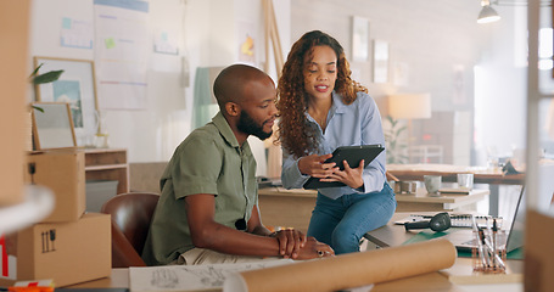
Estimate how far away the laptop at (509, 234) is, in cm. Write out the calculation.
Opposite edges: (457, 248), (525, 187)
Actual span parallel to the image plane: about 26.2 cm
Apparent span = sqrt((525 - 457)^2 + (248 - 187)^2) = 91 px
Focal length: about 610 px
Depth = focal length * actual span / apparent span = 610 * 26.2 / 91 = 175.6 cm
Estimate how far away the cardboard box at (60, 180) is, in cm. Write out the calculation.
Opposite edges: (56, 149), (56, 222)
Actual span parallel to the image plane: about 16.2 cm
Apparent span = 222 - 149 = 73 px
Depth = focal length * actual span / apparent span = 610 * 16.2 / 73 = 135.4 cm
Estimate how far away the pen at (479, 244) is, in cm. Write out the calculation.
Opposite edges: (472, 217), (481, 267)
Actual span parallel to the image plane: about 13.0 cm
Apparent span = sqrt((481 - 472)^2 + (267 - 217)^2) = 51 px
Depth = focal length * actual span / apparent span = 610 * 13.0 / 51 = 155.5 cm
